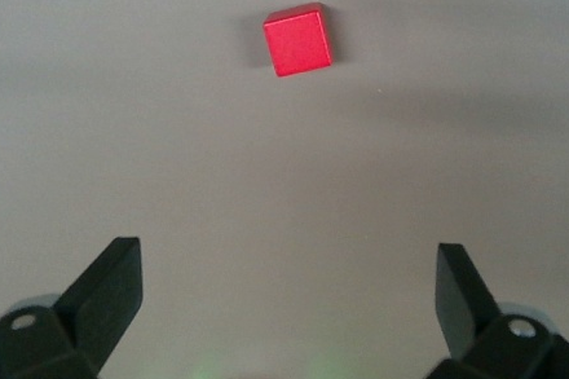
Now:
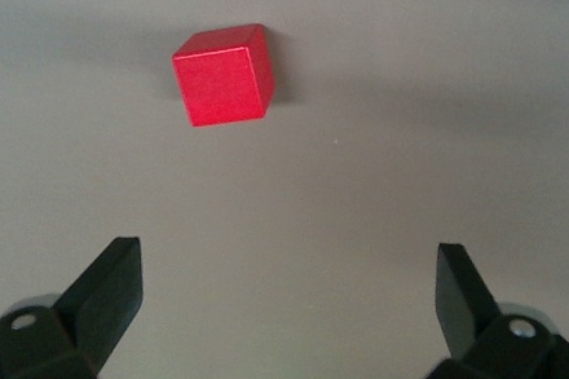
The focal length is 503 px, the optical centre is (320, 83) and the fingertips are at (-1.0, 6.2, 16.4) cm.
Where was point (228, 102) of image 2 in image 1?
[304, 55]
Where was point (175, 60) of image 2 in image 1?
[264, 26]
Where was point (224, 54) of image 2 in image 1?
[301, 19]
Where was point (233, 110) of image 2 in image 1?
[308, 61]
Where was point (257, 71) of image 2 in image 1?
[325, 32]
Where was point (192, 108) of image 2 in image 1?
[277, 61]
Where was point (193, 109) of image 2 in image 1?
[278, 62]
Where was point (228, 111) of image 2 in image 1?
[304, 62]
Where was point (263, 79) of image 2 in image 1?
[327, 39]
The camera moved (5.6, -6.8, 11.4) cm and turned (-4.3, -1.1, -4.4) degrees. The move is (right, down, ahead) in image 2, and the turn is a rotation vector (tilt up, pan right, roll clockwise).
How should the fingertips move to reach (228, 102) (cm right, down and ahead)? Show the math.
Same point in image 1: (304, 55)
Lens distortion: small
With the camera's turn undone = (304, 55) rotated by (4.3, 1.1, 4.4) degrees = (317, 16)
Parallax in x = 317 - 228 = 89 px
Pixels from centre = 317 - 320 = -3 px
Depth = (focal length * move right - pixels from centre * move ahead) / parallax = (503 * 5.6 - (-3) * 11.4) / 89 = (2816.8 - (-34.2)) / 89 = 2851 / 89 = 32.0 cm
Right of the camera = (x - centre x) * depth / focal length = (228 - 320) * 32.0 / 503 = -5.9 cm
Down from the camera = (y - centre y) * depth / focal length = (102 - 83) * 32.0 / 503 = 1.2 cm
From the fingertips = (right, down, depth) - fingertips = (-5.9, 1.2, 32.0) - (-1.0, 6.2, 16.4) = (-4.9, -5.0, 15.6) cm
Between the fingers? no
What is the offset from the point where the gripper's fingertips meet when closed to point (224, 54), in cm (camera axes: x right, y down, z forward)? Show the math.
Same point in image 1: (301, 19)
Lens distortion: small
With the camera's turn undone = (301, 19) rotated by (4.3, 1.1, 4.4) degrees = (317, -21)
Parallax in x = 317 - 224 = 93 px
Pixels from centre = 317 - 320 = -3 px
Depth = (focal length * move right - pixels from centre * move ahead) / parallax = (503 * 5.6 - (-3) * 11.4) / 93 = (2816.8 - (-34.2)) / 93 = 2851 / 93 = 30.7 cm
Right of the camera = (x - centre x) * depth / focal length = (224 - 320) * 30.7 / 503 = -5.9 cm
Down from the camera = (y - centre y) * depth / focal length = (54 - 83) * 30.7 / 503 = -1.8 cm
From the fingertips = (right, down, depth) - fingertips = (-5.9, -1.8, 30.7) - (-1.0, 6.2, 16.4) = (-4.9, -8.0, 14.3) cm
Between the fingers? no
